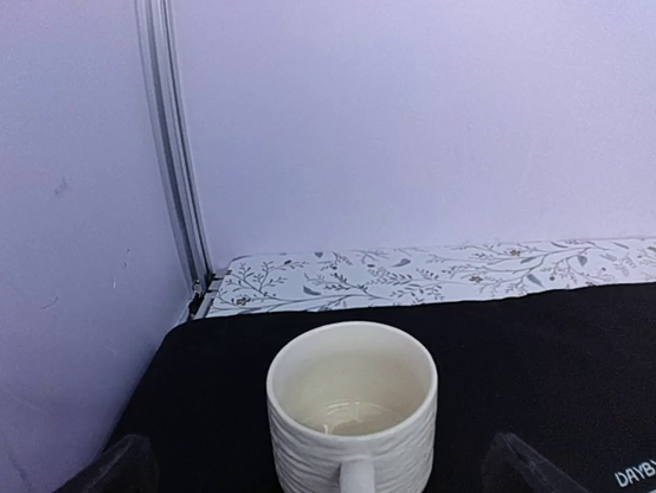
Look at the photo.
**Question:** what depth is the cream ribbed mug at (352,386) at
Options: 25.2 cm | 12.0 cm
**Answer:** 25.2 cm

**Question:** What side-to-side motion aligns the claw with the cream ribbed mug at (352,386)?
Options: 2.1 cm to the right | 2.1 cm to the left
**Answer:** 2.1 cm to the right

